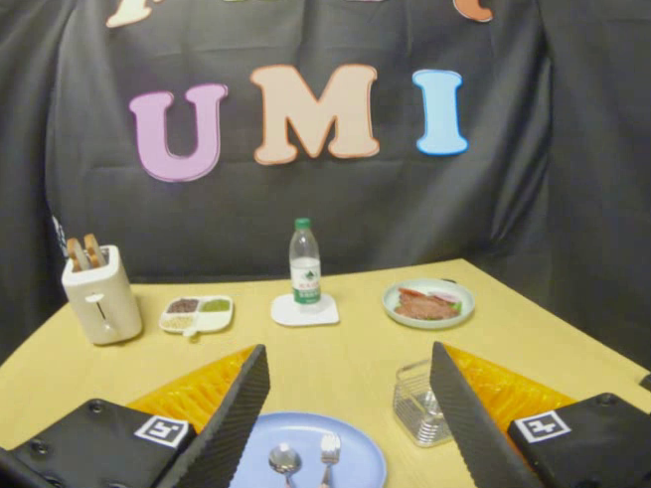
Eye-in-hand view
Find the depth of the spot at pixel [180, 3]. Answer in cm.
62.2 cm
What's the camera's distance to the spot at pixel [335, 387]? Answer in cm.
44.2 cm
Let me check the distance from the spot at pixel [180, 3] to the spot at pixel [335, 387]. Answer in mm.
1151 mm
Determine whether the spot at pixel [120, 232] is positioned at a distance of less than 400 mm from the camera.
no
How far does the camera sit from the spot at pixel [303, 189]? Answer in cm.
85.8 cm
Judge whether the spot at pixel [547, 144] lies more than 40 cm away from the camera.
yes
